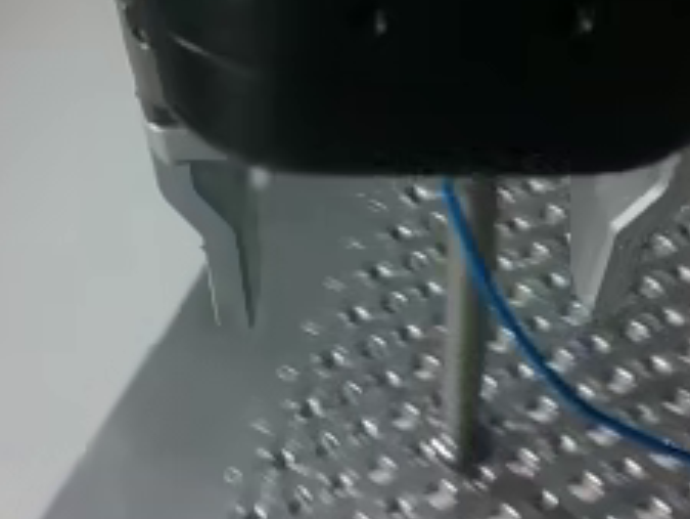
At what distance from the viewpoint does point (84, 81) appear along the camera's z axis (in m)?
0.422

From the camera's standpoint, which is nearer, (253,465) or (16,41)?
(253,465)

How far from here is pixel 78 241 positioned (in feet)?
1.196

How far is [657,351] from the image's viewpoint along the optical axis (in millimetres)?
315

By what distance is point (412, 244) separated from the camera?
35.0 centimetres

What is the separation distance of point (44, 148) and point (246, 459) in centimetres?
17.5

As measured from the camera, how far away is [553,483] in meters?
0.290

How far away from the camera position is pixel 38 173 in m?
0.389

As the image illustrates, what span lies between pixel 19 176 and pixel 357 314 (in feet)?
0.522

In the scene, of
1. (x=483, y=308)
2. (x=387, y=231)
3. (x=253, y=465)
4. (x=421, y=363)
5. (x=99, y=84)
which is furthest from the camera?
(x=99, y=84)

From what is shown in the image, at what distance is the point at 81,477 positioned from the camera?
0.994ft

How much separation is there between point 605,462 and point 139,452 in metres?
0.150

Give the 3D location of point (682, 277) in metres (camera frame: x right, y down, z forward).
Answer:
(0.122, 0.007, 0.336)

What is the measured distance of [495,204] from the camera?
0.673 ft

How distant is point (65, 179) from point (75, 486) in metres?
0.138

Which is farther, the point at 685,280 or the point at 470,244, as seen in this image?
the point at 685,280

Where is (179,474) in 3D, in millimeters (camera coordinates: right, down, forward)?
(-53, 69, 301)

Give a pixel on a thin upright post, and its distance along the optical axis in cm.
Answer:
(470, 348), 25.0 cm

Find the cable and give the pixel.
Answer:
(611,425)
